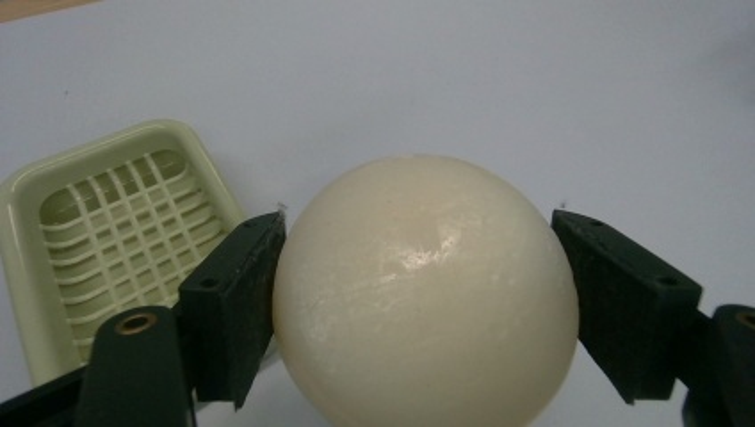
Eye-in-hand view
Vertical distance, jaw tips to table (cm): 7.6
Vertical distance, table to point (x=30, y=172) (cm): 3.1
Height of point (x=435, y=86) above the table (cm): 0.0
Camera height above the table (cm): 17.7
